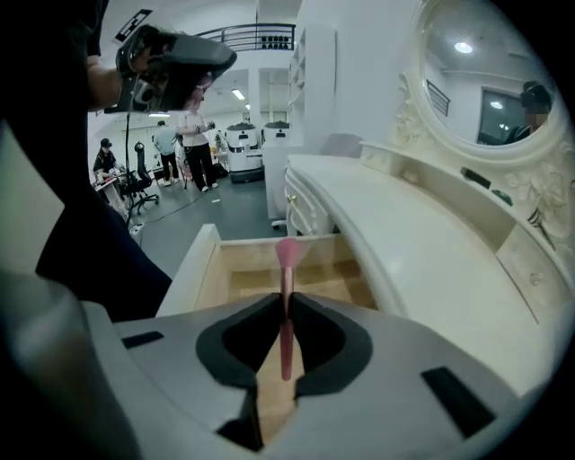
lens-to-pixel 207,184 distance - 223.3cm.
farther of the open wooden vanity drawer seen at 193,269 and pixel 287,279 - The open wooden vanity drawer seen at 193,269.
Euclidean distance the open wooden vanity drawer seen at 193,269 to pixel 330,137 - 126.0cm.
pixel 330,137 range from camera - 97.8cm.
